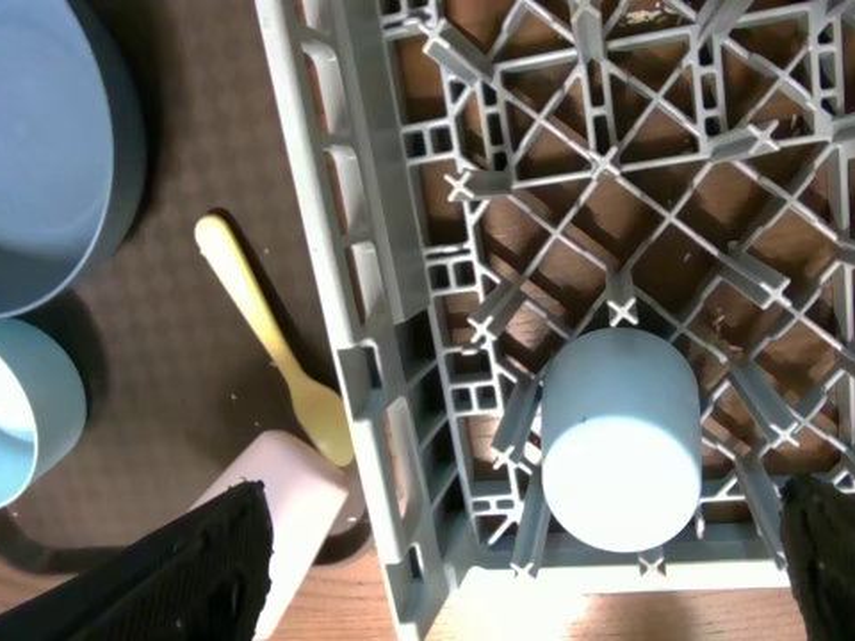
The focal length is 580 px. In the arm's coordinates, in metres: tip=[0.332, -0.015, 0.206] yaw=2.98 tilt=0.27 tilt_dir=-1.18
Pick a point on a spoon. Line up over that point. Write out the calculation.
Spoon: pixel (319, 412)
Where the gripper would land: (576, 305)
Error right in the image ≈ -0.146 m
Error up in the image ≈ -0.067 m
Image right, in the arm's axes = (cos(yaw), sin(yaw)) = (cos(2.98), sin(2.98)) = (-0.987, 0.161)
Image up, in the arm's axes = (-sin(yaw), cos(yaw)) = (-0.161, -0.987)
Move = error right * image right + error up * image up = -0.146 * (-0.987, 0.161) + (-0.067) * (-0.161, -0.987) = (0.155, 0.043) m
Goal = tip + move = (0.332, -0.015) + (0.155, 0.043) = (0.487, 0.028) m
Distance to move = sqrt(0.155^2 + 0.043^2) = 0.161 m
Already lined up (within 0.02 m)? 0.161 >= 0.02, so no
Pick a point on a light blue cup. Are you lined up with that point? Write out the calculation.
Light blue cup: pixel (18, 438)
Where the gripper would land: (576, 305)
Error right in the image ≈ -0.370 m
Error up in the image ≈ -0.105 m
Image right, in the arm's axes = (cos(yaw), sin(yaw)) = (cos(2.98), sin(2.98)) = (-0.987, 0.161)
Image up, in the arm's axes = (-sin(yaw), cos(yaw)) = (-0.161, -0.987)
Move = error right * image right + error up * image up = -0.370 * (-0.987, 0.161) + (-0.105) * (-0.161, -0.987) = (0.382, 0.044) m
Goal = tip + move = (0.332, -0.015) + (0.382, 0.044) = (0.714, 0.029) m
Distance to move = sqrt(0.382^2 + 0.044^2) = 0.385 m
Lined up (within 0.02 m)? 0.385 >= 0.02, so no
